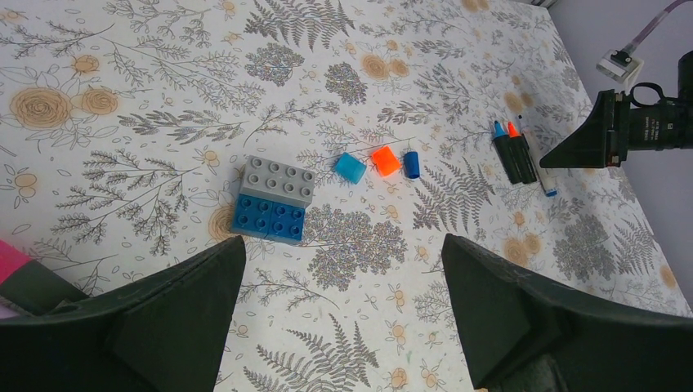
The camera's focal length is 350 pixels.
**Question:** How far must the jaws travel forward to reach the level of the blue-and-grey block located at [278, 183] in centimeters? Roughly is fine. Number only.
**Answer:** 13

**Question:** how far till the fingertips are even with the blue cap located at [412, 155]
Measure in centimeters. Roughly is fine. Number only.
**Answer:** 24

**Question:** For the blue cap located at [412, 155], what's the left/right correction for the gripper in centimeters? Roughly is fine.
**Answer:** 8 to the right

